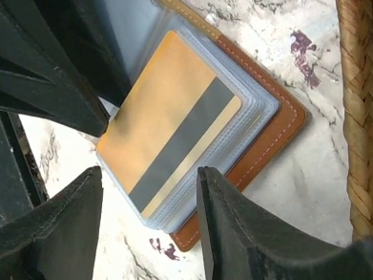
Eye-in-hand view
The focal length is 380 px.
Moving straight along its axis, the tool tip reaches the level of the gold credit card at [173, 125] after 3.7 cm.
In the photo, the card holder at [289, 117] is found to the right of the gripper.
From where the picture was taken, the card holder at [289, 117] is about 16.0 cm away.
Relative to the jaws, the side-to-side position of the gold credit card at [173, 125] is 1.0 cm right.
